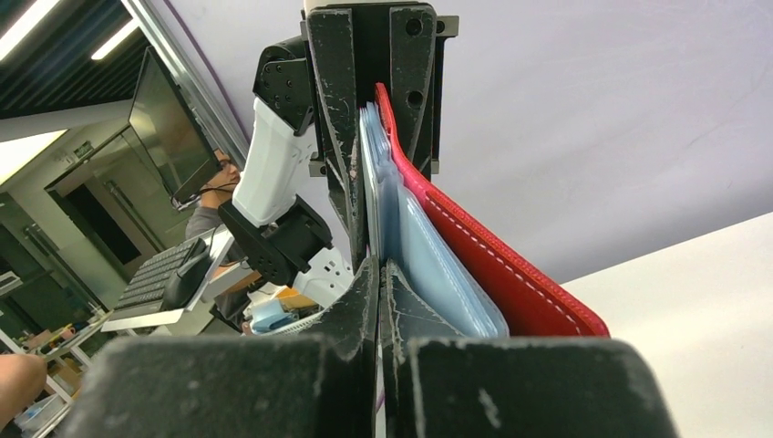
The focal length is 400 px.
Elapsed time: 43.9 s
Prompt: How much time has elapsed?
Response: The elapsed time is 43.9 s.

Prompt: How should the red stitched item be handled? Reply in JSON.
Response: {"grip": "gentle but firm", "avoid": "creasing or tearing the plastic sleeves"}

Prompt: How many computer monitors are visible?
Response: Just one

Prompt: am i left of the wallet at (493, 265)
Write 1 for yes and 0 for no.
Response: 1

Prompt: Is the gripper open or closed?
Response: The gripper is closed.

